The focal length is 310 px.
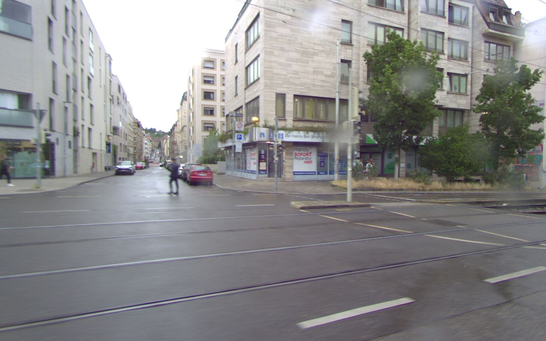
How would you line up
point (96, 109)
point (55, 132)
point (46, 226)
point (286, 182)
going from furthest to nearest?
point (96, 109)
point (55, 132)
point (286, 182)
point (46, 226)

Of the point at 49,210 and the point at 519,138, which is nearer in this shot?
the point at 49,210

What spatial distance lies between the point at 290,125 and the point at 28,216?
1824cm

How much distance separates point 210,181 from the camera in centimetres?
2274

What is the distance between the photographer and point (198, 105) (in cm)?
5737

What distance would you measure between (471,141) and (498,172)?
616 centimetres

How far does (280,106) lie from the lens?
80.8 feet

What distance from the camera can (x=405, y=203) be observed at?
1356 cm

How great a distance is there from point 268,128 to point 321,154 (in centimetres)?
544

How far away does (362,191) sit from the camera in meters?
20.0

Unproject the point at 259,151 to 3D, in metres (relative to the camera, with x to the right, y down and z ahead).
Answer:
(-1.06, -1.45, 25.69)

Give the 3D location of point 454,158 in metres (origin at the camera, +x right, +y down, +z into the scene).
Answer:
(13.44, -0.89, 22.95)

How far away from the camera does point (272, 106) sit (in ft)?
78.2

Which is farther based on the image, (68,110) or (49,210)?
(68,110)

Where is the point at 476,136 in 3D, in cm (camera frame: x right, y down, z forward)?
(1760, -287, 2682)

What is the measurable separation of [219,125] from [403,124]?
4229 centimetres

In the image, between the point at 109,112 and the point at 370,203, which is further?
the point at 109,112

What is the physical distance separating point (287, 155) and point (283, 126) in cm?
219

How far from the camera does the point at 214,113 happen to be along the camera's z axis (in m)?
58.4

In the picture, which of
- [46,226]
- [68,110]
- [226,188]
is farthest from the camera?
[68,110]

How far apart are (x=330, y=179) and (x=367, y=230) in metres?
18.5

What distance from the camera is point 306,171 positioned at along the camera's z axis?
25268 mm

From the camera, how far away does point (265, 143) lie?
25.8 m
